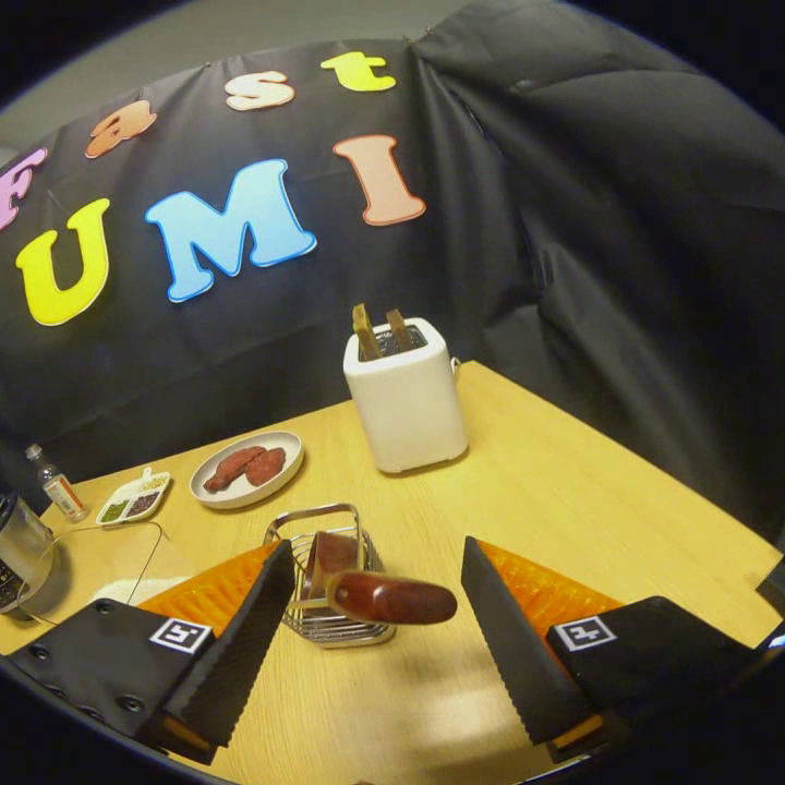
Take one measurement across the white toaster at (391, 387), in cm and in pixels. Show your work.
Actual size ≈ 11.5 cm
Opposite edges: (352, 397), (455, 372)
Size in pixels = √((455 − 352)² + (397 − 372)²) = 106 px
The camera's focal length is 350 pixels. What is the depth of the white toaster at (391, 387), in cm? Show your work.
Distance from the camera = focal length × actual size ÷ size in pixels = 350 × 11.5 ÷ 106 = 38.0 cm
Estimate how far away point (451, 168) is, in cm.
66.7
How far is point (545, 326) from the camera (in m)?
0.764
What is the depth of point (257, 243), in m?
0.663
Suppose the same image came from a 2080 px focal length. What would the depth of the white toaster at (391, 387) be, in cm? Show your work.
Distance from the camera = focal length × actual size ÷ size in pixels = 2080 × 11.5 ÷ 106 = 225.7 cm
